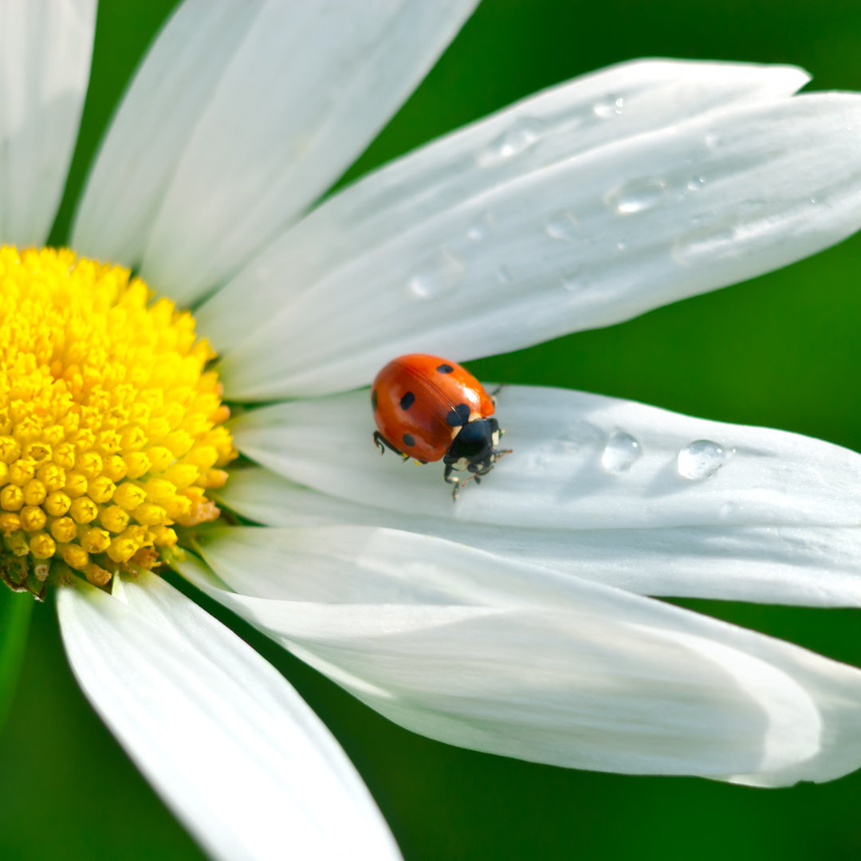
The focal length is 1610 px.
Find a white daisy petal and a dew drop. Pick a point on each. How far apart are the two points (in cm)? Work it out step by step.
White daisy petal: pixel (477, 176), depth ≈ 7.0 cm
Dew drop: pixel (513, 141), depth ≈ 6.9 cm
Gap in the image plane ≈ 0.2 cm
Depth gap = 7.0 − 6.9 = 0.1 cm
Total distance = √(gap in the image plane² + depth gap²) = √(0.2² + 0.1²) = 0.2 cm
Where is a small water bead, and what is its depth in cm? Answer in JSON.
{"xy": [636, 195], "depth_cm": 6.7}
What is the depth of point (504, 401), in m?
0.07
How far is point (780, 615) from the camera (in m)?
0.08
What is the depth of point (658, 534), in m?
0.06
